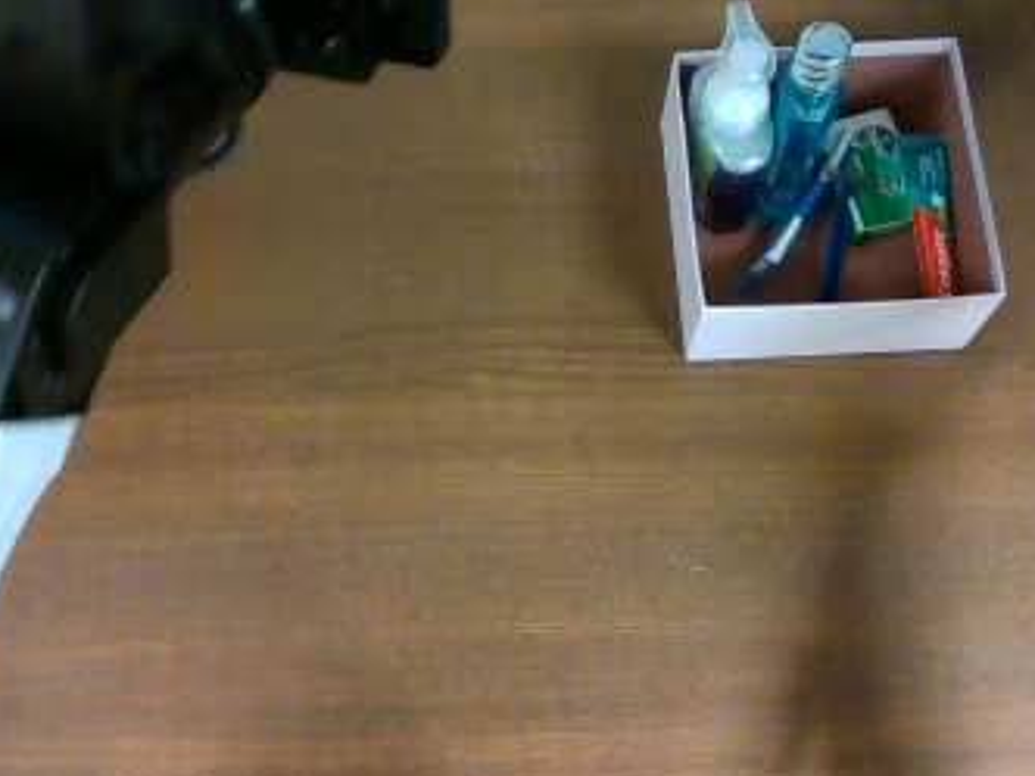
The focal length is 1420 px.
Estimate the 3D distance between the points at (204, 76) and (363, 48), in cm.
7.9
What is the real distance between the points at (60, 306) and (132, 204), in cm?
3.6
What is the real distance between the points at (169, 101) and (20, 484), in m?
0.120
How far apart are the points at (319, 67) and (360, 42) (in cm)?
2.1
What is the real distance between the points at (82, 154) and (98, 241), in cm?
3.6
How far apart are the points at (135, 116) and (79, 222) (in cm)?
5.3
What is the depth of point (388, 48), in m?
0.525
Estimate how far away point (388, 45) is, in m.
0.525
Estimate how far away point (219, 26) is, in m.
0.451
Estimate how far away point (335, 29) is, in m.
0.501
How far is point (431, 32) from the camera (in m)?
0.515
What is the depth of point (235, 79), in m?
0.456
